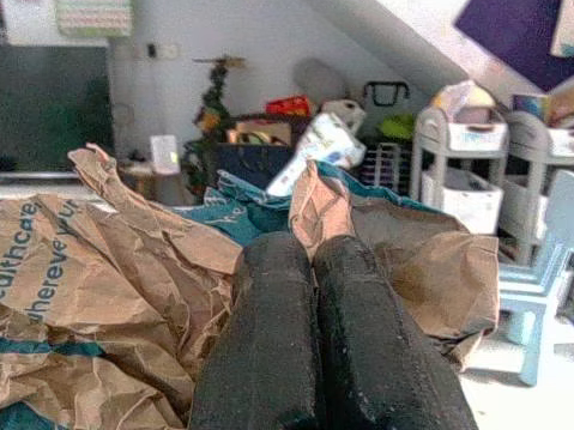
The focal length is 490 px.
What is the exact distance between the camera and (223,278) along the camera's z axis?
11.0cm

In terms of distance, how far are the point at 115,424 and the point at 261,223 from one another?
0.212ft

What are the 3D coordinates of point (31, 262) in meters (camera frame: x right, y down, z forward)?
(-0.058, 0.011, 0.109)

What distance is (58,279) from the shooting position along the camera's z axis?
0.106 metres

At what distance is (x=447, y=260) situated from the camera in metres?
0.111

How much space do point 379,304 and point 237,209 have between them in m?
0.079

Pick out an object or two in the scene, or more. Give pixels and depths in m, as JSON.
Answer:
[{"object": "bag", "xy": [90, 292], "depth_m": 0.105}]

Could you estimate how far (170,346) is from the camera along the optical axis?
0.340ft

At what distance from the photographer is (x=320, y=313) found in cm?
7.2

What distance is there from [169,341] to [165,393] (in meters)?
0.011

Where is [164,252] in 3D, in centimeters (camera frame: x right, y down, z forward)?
(-2.9, 0.9, 11.3)

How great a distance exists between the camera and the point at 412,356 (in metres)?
0.062

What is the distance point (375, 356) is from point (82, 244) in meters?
0.077

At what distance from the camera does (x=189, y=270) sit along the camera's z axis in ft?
0.362

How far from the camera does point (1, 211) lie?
0.117 meters
